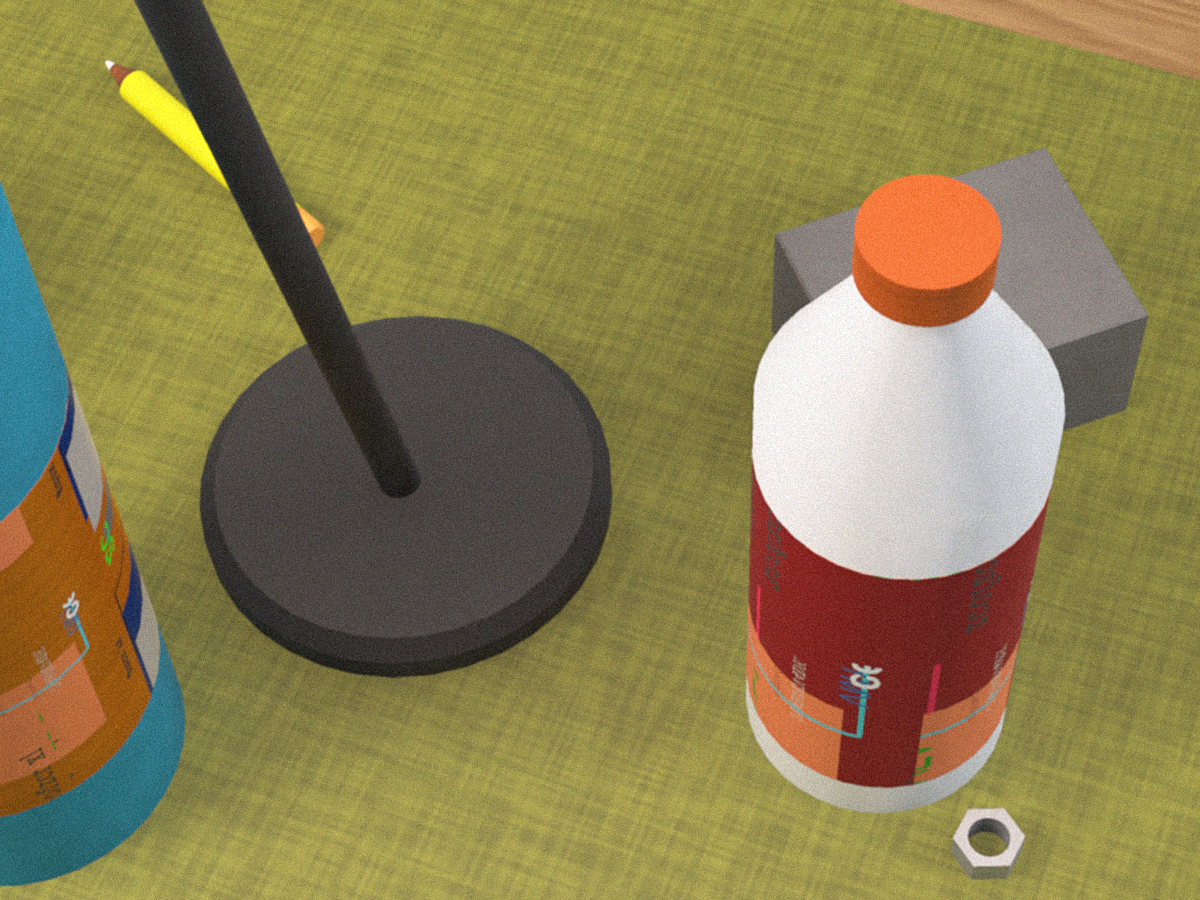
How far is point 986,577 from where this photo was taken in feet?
1.927

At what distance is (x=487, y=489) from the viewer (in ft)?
2.356

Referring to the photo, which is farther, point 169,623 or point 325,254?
point 325,254

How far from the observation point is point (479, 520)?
712 millimetres

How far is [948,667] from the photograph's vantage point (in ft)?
2.025

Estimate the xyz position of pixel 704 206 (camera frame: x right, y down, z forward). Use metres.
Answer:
(0.032, -0.075, 0.794)

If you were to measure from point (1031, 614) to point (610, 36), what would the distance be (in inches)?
9.69

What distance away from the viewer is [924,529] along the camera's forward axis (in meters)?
0.562

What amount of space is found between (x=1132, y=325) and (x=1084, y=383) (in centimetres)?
2.5

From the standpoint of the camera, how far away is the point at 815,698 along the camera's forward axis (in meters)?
0.638

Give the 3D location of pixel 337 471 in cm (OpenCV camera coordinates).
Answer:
(-7.4, 0.6, 72.3)

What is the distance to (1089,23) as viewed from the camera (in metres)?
1.958

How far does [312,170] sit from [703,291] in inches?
5.17

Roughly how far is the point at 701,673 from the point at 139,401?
0.619 feet

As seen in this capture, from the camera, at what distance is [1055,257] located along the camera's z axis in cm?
71.9

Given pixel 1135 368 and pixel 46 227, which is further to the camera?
pixel 46 227

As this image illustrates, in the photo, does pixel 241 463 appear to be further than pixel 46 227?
No

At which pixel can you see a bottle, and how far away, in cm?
[897, 508], 56.0 cm
